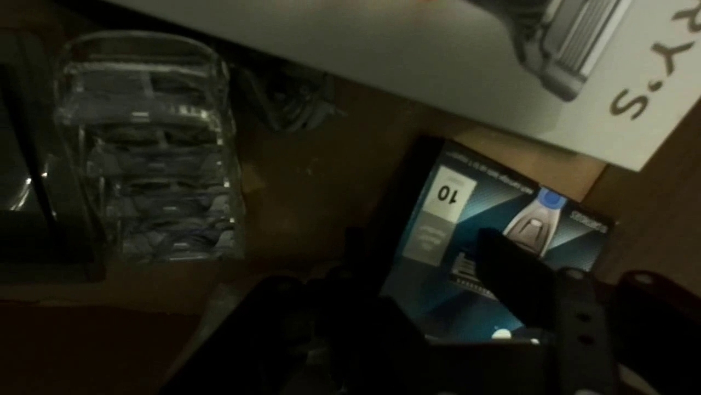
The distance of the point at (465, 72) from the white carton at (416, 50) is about 1.6 cm.
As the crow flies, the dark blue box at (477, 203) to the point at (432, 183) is 2.0 cm.
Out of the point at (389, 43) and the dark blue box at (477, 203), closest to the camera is the point at (389, 43).
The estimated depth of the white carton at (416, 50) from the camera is 10.8 cm.
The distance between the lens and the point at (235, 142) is 14.3 cm.
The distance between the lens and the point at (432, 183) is 14.2 cm.
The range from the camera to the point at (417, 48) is 10.7 cm.
